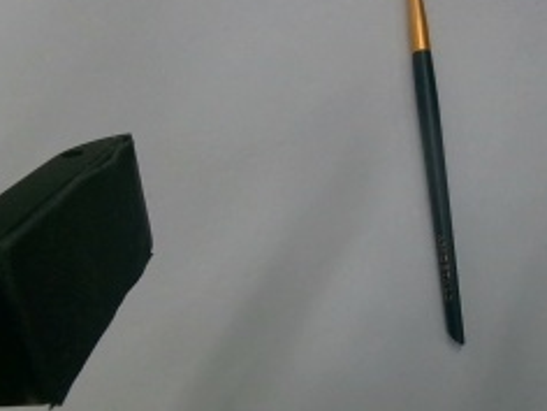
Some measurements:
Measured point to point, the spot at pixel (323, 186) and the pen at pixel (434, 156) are 0.043m apart.
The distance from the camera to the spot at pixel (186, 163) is 0.190m.
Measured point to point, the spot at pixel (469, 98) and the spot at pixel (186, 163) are 0.111m apart.
